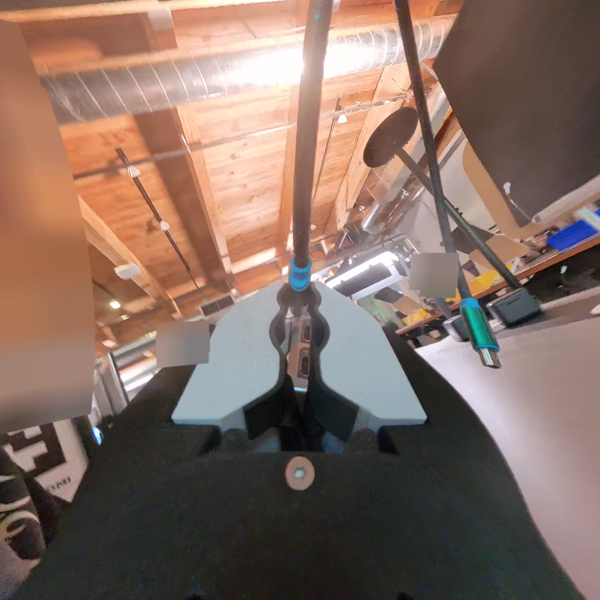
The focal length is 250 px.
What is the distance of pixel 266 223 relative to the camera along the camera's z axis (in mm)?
4556

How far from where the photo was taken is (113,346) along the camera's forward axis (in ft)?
15.978

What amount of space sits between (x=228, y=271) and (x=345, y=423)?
15.774 ft

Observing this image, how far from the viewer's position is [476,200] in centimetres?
442.3

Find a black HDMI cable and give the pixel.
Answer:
(307, 162)

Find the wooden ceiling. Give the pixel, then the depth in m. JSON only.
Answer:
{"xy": [243, 162], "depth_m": 3.180}

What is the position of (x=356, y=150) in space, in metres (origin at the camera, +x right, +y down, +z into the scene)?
(0.885, -2.360, 3.973)

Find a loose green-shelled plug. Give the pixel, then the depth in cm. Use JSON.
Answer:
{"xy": [481, 327], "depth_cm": 14.2}

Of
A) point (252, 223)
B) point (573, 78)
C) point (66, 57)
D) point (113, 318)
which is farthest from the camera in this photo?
point (113, 318)

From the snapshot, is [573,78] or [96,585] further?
[573,78]

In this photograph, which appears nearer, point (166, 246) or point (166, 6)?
point (166, 6)

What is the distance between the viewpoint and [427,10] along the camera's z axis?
2.381 meters

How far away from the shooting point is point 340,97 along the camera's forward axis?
10.089 feet

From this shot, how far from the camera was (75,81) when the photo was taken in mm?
1323

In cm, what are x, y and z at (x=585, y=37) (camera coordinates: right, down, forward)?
(37.2, -34.2, 32.8)

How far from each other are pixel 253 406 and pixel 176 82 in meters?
2.076

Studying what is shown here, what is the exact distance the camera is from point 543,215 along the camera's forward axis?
1.309 feet

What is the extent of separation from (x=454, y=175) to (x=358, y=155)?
2.024 m

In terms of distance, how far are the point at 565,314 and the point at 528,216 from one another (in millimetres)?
185

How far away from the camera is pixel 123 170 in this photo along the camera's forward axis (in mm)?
2560
